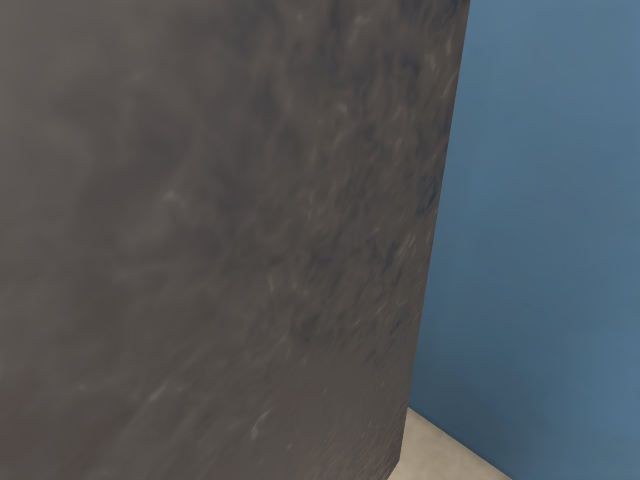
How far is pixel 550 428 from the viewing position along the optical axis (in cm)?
114.2

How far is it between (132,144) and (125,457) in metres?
0.23

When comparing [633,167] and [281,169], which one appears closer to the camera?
[281,169]

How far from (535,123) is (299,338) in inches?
20.46

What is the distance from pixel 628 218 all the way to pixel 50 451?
0.79 metres

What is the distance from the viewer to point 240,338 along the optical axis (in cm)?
35.3

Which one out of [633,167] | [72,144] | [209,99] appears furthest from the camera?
[633,167]

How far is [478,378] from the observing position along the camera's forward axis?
122.4cm

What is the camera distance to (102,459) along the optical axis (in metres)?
0.28

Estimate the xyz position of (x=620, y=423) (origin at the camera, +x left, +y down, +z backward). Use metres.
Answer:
(-0.688, 0.420, -0.955)

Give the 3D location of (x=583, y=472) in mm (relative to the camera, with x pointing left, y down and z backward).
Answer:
(-737, 650, -1167)

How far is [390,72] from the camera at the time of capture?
1.189 feet

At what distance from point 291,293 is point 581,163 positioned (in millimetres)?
544

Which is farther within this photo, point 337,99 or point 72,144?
point 337,99

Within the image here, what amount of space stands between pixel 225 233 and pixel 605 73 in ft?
1.89

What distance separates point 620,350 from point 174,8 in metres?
0.98

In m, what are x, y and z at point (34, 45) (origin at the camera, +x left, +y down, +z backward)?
(0.108, -0.074, -0.158)

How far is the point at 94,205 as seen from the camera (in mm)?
203

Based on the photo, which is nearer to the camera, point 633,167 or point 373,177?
point 373,177

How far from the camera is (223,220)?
0.910 feet

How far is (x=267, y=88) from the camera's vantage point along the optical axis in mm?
259

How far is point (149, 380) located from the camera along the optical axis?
28.6 cm

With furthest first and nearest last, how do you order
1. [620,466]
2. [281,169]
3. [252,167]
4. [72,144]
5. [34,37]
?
[620,466] > [281,169] > [252,167] > [72,144] > [34,37]
